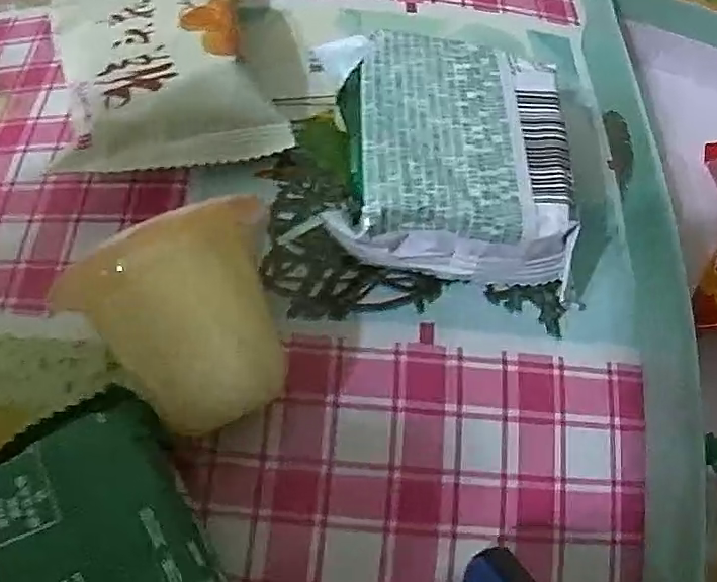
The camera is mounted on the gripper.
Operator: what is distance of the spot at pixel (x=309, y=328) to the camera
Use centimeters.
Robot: 14.0 cm
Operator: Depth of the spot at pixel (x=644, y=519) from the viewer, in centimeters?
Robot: 12.3 cm
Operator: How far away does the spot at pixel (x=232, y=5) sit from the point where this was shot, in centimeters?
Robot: 16.8 cm
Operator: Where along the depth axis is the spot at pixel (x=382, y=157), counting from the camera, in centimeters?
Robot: 13.3 cm
